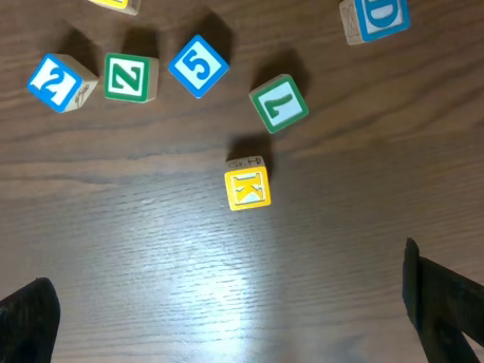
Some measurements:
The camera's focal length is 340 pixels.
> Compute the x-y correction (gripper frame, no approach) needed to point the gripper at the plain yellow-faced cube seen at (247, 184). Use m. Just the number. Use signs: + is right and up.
(0.019, -0.040)
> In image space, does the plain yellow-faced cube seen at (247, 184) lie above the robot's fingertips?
yes
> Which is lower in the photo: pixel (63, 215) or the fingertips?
the fingertips
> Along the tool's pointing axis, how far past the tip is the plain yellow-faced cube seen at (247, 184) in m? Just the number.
0.149
